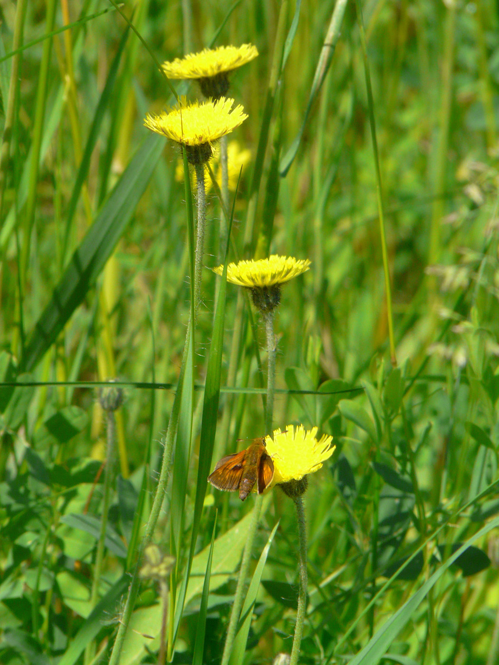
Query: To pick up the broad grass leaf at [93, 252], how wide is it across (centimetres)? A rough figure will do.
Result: I'd put it at 1 centimeter.
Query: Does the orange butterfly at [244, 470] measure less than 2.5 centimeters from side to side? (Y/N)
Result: Y
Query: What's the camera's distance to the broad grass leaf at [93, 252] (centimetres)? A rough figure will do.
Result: Around 28 centimeters.
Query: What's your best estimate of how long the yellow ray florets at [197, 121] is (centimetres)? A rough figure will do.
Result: My estimate is 2 centimeters.
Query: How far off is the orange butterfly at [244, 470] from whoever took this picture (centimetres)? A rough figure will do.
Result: 22 centimeters, roughly.
